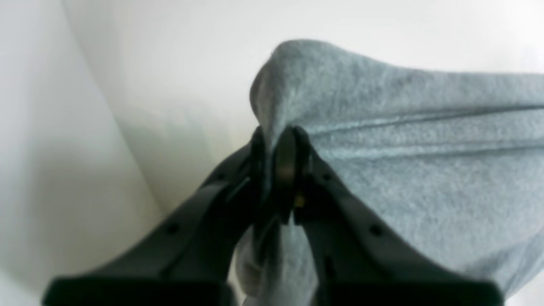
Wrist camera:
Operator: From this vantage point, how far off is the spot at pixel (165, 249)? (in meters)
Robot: 0.056 m
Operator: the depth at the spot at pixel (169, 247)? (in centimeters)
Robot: 5.7 cm
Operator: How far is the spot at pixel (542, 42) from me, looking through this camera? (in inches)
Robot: 12.6 in
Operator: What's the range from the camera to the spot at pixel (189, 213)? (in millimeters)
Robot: 69 mm
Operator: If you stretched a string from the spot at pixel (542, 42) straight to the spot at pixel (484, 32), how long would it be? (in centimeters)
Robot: 9.2 cm
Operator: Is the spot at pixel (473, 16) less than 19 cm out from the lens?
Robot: No
